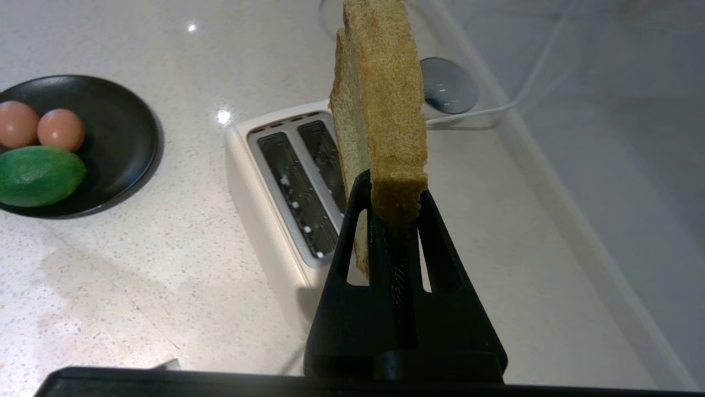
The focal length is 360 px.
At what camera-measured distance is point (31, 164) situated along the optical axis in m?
0.371

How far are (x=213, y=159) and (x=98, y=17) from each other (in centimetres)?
29.9

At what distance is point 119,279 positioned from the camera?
40.9cm

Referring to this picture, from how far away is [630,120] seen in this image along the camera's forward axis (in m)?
0.484

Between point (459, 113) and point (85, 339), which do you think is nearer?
point (85, 339)

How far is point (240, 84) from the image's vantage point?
0.558m

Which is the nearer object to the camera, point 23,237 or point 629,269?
point 23,237

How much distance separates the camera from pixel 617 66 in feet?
1.569

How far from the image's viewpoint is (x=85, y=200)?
1.374 feet

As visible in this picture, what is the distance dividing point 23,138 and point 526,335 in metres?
0.704

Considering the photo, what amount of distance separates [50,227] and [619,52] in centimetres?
74.8

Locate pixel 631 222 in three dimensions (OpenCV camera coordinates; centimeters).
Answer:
(41.3, 3.5, 52.6)

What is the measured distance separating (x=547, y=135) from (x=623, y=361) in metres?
0.376

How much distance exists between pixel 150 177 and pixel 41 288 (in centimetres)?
16.7

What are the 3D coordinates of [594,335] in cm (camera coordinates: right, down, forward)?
(37.6, 21.4, 55.4)

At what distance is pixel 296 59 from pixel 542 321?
0.580 meters

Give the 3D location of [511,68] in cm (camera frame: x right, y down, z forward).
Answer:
(27.5, -22.9, 61.9)

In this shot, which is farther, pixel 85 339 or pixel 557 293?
pixel 557 293

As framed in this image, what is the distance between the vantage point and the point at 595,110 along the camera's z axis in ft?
1.703

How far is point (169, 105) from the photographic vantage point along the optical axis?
512mm

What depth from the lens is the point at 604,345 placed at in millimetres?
551

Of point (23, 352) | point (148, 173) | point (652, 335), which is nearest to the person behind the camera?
point (23, 352)

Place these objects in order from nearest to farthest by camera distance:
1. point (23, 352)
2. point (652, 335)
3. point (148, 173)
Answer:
1. point (23, 352)
2. point (148, 173)
3. point (652, 335)
